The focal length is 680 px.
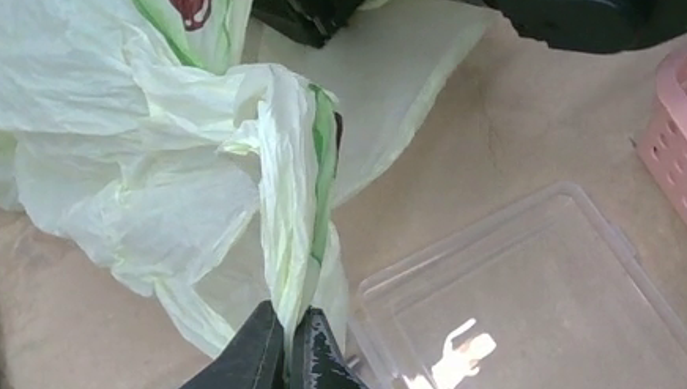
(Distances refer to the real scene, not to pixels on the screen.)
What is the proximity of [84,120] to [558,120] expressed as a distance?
10.56 inches

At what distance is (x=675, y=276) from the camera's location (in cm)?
34.8

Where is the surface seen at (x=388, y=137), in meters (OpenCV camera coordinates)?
(0.024, -0.031, 0.376)

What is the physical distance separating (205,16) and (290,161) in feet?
0.33

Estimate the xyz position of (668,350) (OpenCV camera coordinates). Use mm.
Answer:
(161, 77, 335)

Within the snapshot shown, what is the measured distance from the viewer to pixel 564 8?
0.26m

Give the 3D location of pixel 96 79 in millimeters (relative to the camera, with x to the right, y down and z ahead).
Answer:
(-81, -37, 220)

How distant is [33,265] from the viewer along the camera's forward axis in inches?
15.70

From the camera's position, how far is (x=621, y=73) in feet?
1.30

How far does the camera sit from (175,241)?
8.13 inches

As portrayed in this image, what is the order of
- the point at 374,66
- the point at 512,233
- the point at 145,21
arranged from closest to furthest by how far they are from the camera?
the point at 145,21 → the point at 512,233 → the point at 374,66

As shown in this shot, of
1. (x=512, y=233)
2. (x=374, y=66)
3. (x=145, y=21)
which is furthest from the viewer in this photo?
(x=374, y=66)

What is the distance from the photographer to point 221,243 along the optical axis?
0.637 ft

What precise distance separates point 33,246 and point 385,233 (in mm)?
212

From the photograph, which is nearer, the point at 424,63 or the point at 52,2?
the point at 52,2

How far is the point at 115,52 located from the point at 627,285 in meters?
0.27

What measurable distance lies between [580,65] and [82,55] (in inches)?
11.38

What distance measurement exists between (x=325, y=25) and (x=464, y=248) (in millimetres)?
146

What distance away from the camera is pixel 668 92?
0.30 meters

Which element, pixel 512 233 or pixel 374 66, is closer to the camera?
pixel 512 233

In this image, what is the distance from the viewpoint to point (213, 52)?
217 mm

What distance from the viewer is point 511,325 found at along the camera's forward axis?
0.35 m
